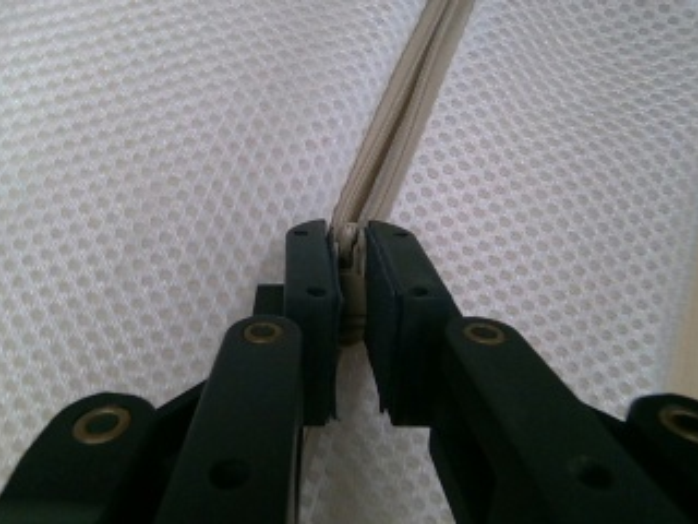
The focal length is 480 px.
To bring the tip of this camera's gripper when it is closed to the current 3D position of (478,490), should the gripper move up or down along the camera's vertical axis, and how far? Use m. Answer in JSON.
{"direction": "down", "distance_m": 0.028}

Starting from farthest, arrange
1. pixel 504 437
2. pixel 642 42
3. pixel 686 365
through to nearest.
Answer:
pixel 642 42, pixel 686 365, pixel 504 437

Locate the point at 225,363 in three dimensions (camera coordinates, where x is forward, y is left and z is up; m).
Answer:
(0.062, 0.017, -0.014)

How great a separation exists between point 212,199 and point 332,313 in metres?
0.055

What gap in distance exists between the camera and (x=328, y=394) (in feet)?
0.260

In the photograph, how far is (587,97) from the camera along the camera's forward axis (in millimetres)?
138

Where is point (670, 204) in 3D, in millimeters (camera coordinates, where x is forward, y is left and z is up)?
(134, -87, 16)

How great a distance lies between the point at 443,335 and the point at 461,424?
1.4 centimetres

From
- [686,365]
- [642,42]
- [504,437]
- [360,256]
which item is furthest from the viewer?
[642,42]

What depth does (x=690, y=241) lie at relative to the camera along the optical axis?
0.132 metres

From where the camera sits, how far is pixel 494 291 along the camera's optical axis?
0.116m

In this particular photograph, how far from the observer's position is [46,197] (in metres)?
0.110

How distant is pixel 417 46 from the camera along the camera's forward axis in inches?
5.26

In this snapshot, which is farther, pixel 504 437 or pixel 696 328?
pixel 696 328

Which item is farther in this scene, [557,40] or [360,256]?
[557,40]

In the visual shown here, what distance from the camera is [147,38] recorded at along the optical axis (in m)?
0.124

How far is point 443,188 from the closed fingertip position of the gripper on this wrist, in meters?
0.033

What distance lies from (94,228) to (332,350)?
7.0 cm

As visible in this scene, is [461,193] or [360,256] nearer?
[360,256]

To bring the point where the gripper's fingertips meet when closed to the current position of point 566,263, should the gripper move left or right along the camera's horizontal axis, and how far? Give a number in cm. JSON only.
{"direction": "right", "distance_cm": 5.4}

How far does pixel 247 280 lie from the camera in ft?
0.345

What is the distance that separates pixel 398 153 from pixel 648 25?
9.3cm

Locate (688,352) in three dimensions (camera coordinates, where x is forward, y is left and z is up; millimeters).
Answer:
(124, -85, -23)

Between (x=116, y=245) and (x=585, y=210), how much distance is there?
0.120 meters

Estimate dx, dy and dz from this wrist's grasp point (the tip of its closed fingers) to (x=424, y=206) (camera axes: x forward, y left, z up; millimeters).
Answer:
(3, -16, 15)

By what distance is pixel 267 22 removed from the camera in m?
0.129
